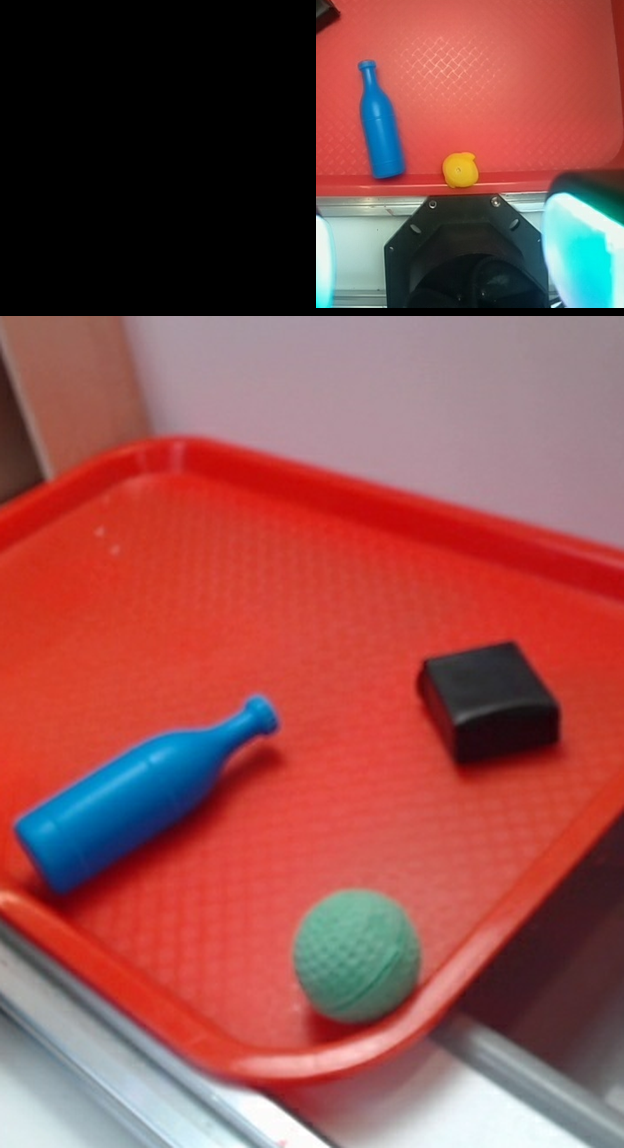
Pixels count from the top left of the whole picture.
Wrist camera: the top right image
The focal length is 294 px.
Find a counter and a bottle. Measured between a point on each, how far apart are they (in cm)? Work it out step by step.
Counter: at (359, 238), depth ≈ 29.0 cm
Bottle: at (379, 120), depth ≈ 27.4 cm
Offset across the image ≈ 12.2 cm
Depth offset = 29.0 - 27.4 = 1.6 cm
Straight-line distance = sqrt(offset across the image^2 + depth offset^2) = sqrt(12.2^2 + 1.6^2) = 12.3 cm
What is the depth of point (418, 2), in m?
0.305
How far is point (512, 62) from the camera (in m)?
0.301
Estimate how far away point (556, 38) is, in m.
0.304
